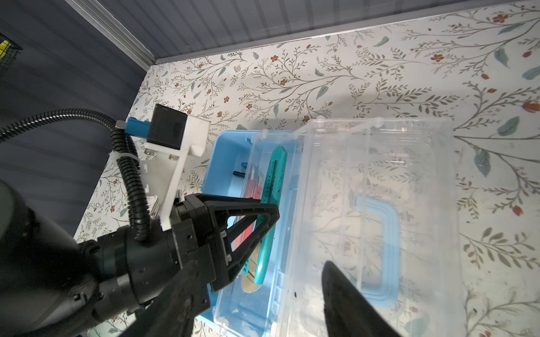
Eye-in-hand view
Prompt: Claim one: the teal utility knife near (274, 175) sits left of the blue handle near (380, 248). Claim two: the teal utility knife near (274, 175) sits right of the blue handle near (380, 248). Which claim is false, the first claim or the second claim?
Response: the second claim

Prompt: From the camera's view, which side of the teal utility knife near (274, 175) should I push, left or right, to slide it away from the blue handle near (380, 248)?
Response: right

